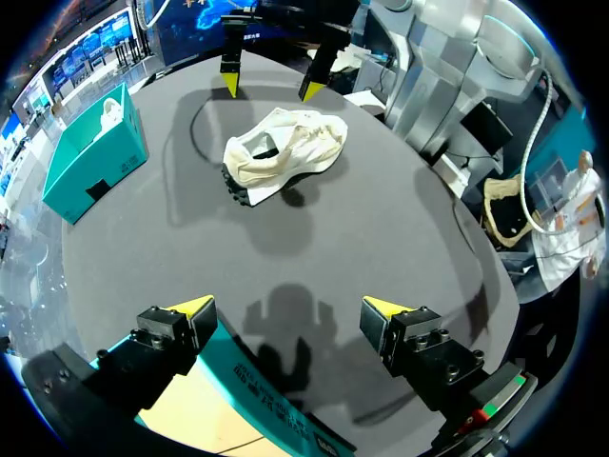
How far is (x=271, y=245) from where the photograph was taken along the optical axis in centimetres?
32.7

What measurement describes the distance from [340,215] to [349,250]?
6.8 centimetres

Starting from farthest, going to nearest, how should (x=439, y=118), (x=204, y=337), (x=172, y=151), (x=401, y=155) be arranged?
(x=439, y=118) → (x=401, y=155) → (x=172, y=151) → (x=204, y=337)

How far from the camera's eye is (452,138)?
0.76 metres

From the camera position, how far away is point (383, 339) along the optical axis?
0.08 meters

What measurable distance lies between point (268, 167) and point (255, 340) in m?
0.27

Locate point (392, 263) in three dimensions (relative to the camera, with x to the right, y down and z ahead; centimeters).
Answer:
(17.1, 6.4, 33.4)

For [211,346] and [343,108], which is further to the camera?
[343,108]

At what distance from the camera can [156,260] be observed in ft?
0.95

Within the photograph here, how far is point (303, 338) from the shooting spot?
0.888ft

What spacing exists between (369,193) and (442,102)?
1.909 ft

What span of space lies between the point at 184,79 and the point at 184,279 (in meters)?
0.80

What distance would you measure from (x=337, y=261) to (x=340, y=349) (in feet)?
0.48

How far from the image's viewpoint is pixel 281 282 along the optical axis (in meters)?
0.30

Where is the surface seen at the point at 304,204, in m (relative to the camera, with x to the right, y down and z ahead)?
(0.011, -0.043, 0.364)

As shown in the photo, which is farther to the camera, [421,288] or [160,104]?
[160,104]

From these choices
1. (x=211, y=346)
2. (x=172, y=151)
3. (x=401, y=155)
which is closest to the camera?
(x=211, y=346)

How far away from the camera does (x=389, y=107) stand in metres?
0.76

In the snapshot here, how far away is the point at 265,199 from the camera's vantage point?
1.175 ft

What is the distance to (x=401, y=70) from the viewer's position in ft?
1.88

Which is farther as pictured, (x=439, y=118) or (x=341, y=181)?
(x=439, y=118)

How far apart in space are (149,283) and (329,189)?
14.91 inches

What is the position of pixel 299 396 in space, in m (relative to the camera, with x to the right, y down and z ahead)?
(0.002, 0.258, 0.228)
